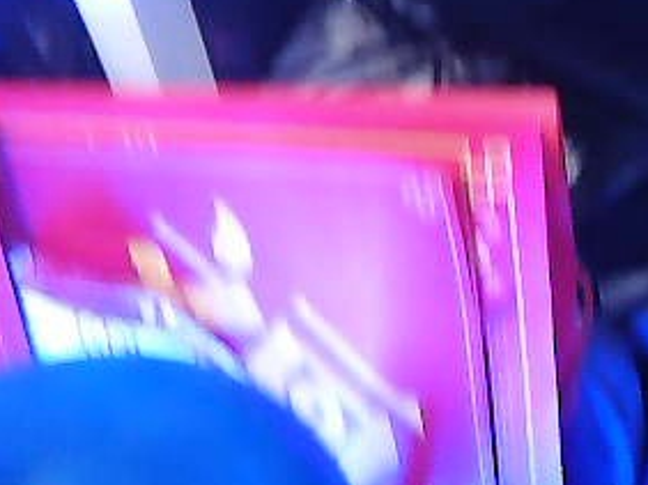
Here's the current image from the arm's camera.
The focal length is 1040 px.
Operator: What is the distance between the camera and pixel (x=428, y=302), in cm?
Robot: 58.2 cm.
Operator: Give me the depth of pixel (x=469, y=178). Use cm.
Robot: 52.8 cm.
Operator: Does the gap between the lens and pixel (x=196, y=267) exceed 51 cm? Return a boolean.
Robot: True
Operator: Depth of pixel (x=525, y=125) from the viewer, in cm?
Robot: 50.2 cm.
